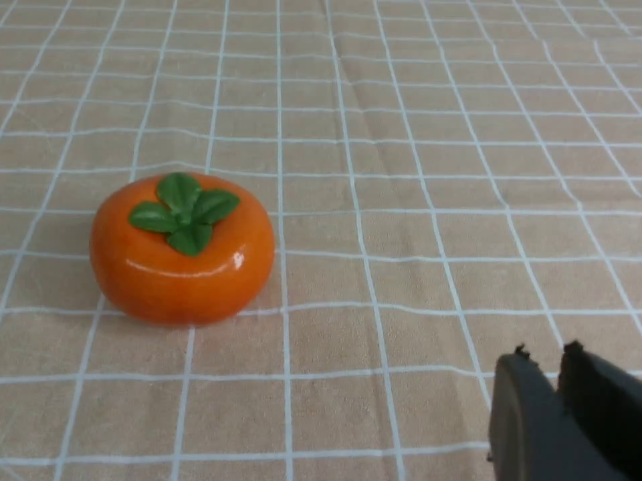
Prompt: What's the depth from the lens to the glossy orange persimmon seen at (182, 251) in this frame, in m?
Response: 0.272 m

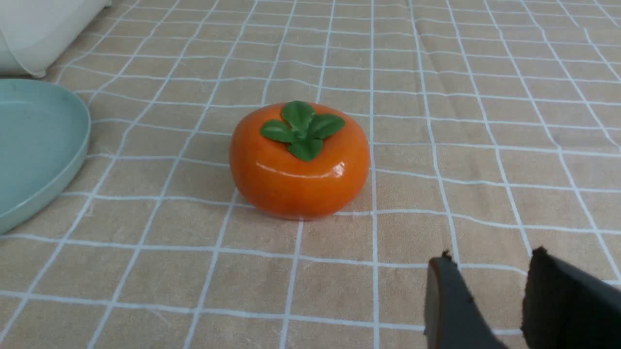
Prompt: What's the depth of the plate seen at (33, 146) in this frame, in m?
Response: 0.334 m

